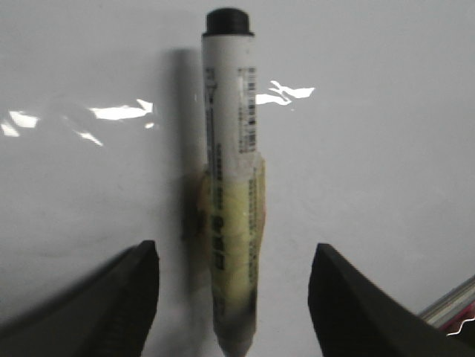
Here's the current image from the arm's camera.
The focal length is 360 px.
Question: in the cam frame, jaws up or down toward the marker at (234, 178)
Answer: Up

